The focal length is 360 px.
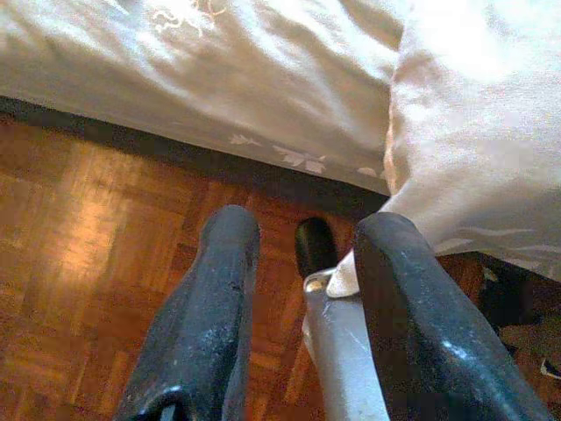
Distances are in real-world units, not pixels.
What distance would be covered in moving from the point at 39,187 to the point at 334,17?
2.246 feet

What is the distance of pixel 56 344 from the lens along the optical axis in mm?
704

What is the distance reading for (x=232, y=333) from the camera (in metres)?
0.06

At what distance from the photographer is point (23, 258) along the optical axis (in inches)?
27.76

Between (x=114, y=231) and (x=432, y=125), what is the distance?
0.66 m

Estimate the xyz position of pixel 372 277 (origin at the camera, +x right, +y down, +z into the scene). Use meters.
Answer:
(0.024, 0.017, 0.090)

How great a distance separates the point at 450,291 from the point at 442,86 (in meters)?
0.14

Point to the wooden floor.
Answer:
(79,246)

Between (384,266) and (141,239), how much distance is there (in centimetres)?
68.0

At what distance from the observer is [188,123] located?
31.4cm

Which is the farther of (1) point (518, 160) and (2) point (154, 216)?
(2) point (154, 216)

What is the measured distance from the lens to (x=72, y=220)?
69.7cm

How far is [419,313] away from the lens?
62mm

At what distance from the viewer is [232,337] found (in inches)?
2.28

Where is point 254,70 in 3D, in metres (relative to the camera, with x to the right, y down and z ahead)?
(-0.018, -0.100, 0.254)

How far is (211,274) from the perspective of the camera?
0.07 metres

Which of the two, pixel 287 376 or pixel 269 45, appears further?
pixel 287 376

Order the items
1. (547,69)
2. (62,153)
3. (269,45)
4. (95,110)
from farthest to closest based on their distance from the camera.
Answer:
(62,153) > (95,110) > (269,45) > (547,69)
